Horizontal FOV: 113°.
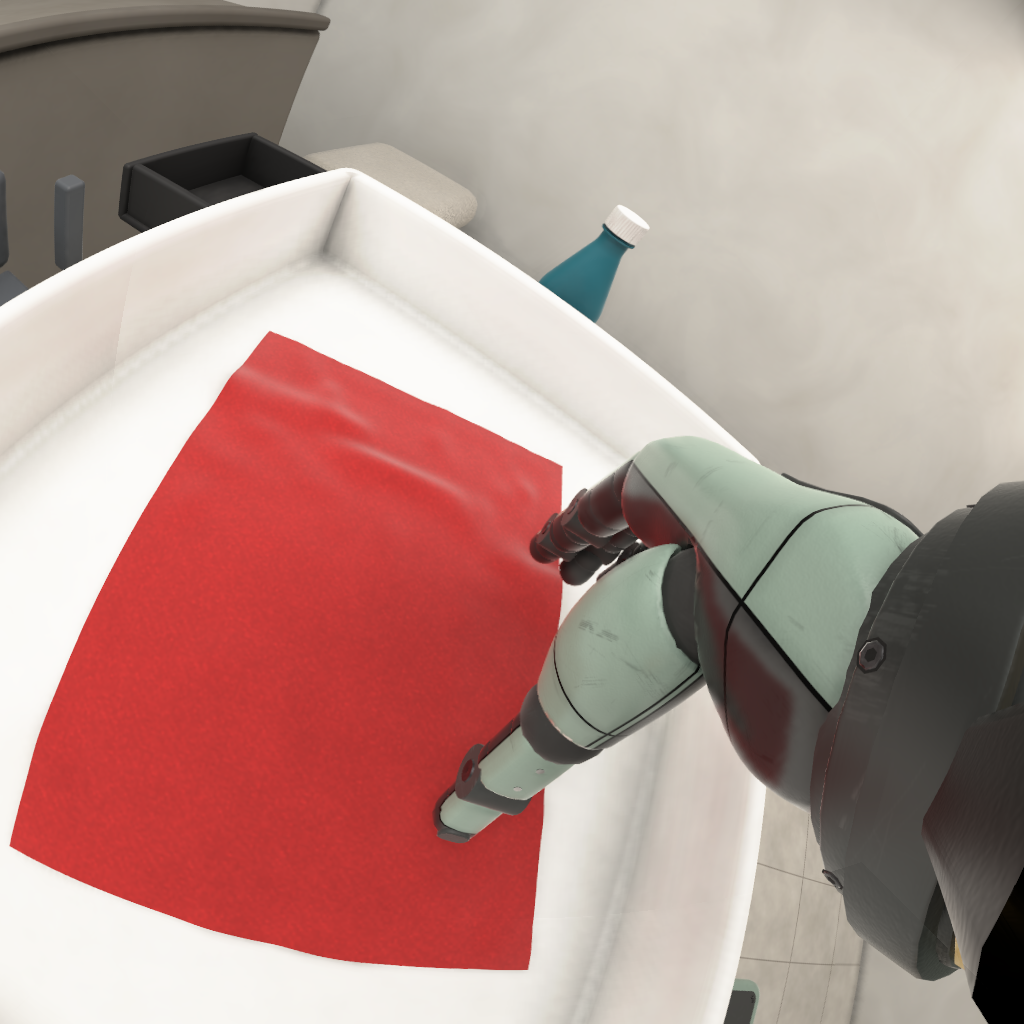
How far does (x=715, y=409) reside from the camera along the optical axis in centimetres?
168.1

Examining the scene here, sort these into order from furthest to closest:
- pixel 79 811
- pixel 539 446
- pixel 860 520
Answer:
pixel 539 446, pixel 79 811, pixel 860 520

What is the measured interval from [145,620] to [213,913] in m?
0.11

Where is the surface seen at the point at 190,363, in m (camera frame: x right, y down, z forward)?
(-0.166, -0.077, 0.224)

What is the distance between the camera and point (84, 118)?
0.37 m

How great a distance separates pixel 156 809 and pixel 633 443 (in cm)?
34.0

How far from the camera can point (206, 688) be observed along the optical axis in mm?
157

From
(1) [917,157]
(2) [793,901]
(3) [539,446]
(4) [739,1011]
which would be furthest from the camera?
(2) [793,901]

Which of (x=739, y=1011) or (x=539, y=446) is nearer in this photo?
(x=539, y=446)

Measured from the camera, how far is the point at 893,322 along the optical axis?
1.24 meters

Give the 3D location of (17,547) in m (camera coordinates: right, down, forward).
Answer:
(-0.194, 0.014, 0.137)

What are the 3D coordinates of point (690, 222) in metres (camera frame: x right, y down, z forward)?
(0.527, -0.855, 1.303)

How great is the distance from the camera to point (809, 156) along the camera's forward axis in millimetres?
1038

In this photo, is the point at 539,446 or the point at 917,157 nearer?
the point at 539,446

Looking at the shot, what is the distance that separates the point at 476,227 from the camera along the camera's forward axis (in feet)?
4.99

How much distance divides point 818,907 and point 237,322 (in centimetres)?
206.4

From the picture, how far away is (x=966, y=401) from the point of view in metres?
1.27

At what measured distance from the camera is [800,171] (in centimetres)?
107.8

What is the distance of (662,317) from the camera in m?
1.53

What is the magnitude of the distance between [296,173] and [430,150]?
1.37 meters

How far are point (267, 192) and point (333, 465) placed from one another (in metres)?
0.16

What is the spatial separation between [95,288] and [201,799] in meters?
0.20

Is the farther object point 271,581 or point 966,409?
point 966,409
